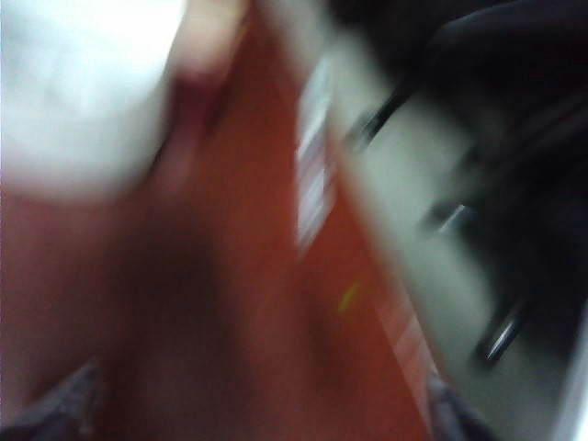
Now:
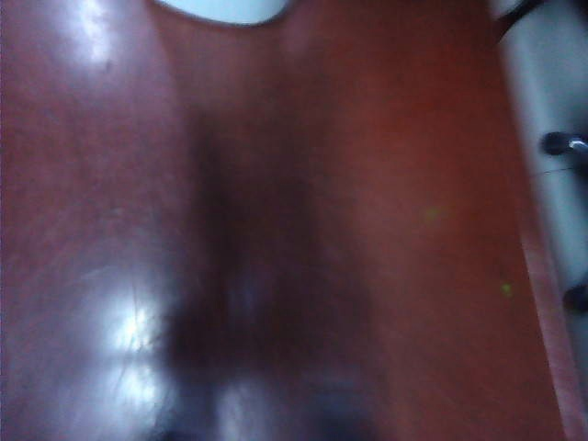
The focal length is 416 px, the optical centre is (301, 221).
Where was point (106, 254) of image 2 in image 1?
out of view
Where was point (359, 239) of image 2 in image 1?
[246, 376]
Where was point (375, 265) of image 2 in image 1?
[264, 400]
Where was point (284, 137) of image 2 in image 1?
[163, 284]
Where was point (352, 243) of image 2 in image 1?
[239, 382]
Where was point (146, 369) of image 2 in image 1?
out of view
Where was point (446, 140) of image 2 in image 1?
[319, 267]
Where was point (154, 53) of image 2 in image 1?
[22, 217]
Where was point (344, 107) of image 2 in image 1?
[222, 247]
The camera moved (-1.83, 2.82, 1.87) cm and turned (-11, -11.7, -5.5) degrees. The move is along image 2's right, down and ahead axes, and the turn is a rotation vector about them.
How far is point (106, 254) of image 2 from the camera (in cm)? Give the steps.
Match in image 1: out of view, so can't triangulate
Estimated depth ≈ 19.6 cm
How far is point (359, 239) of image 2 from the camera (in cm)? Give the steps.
Match in image 1: (246, 376)
Lens distortion: small
Corrected for the turn = (246, 376) rotated by (11, 11.7, 5.5) degrees = (322, 288)
Parallax in y = 288 - 239 = 49 px
Pixels from centre = 288 - 221 = 67 px
Depth = (focal length · move down - pixels from centre · move ahead) / parallax = (416 · 2.82 - 67 · 1.87) / 49 = (1173.12 - 125.29) / 49 = 1047.83 / 49 = 21.4 cm
